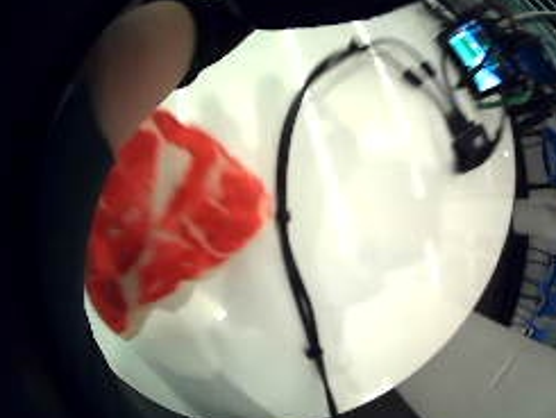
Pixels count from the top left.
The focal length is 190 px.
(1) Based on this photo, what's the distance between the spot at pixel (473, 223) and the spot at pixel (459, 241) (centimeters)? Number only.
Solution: 4.0
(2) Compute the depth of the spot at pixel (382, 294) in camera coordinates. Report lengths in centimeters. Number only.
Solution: 13.5
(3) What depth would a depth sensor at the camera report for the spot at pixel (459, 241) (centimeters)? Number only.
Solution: 14.0
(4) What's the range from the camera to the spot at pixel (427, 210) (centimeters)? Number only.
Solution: 13.8
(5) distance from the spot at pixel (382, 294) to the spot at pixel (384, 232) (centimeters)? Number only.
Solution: 5.7
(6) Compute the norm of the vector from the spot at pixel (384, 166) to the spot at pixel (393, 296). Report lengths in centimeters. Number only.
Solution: 12.0
